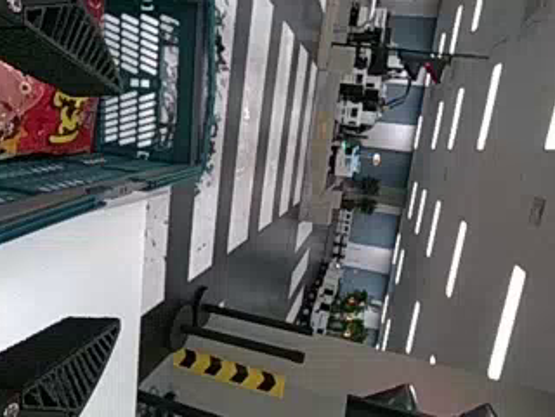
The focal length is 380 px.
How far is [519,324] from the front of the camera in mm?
3615

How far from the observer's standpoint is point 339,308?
10661 millimetres

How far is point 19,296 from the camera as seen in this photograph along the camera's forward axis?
0.410m

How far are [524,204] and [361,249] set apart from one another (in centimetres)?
988.3

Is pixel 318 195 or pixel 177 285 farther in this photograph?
pixel 318 195

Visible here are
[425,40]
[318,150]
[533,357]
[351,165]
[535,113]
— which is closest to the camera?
[533,357]

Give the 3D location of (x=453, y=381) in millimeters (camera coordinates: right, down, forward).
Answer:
(1247, 1228, 2703)

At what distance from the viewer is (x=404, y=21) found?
13.002 metres

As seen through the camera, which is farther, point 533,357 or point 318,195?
point 318,195

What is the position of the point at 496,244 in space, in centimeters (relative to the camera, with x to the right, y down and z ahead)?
(261.7, 42.6, 456.8)

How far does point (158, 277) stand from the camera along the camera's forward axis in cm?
222.2

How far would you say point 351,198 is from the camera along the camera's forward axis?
13.733 meters

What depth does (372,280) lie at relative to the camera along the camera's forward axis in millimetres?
13563

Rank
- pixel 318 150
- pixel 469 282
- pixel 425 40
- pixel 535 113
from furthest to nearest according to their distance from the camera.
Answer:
pixel 425 40, pixel 318 150, pixel 469 282, pixel 535 113

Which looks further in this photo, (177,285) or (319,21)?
(319,21)

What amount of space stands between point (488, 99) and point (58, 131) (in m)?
6.599

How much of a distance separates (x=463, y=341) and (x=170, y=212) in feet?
15.126

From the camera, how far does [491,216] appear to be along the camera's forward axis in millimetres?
4912

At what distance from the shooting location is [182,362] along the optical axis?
2.570 m

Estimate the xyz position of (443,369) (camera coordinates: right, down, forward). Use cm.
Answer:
(123.8, 120.5, 285.3)

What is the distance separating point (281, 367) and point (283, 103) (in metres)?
2.896

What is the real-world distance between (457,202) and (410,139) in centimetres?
687.7

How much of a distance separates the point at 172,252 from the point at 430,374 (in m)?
2.044
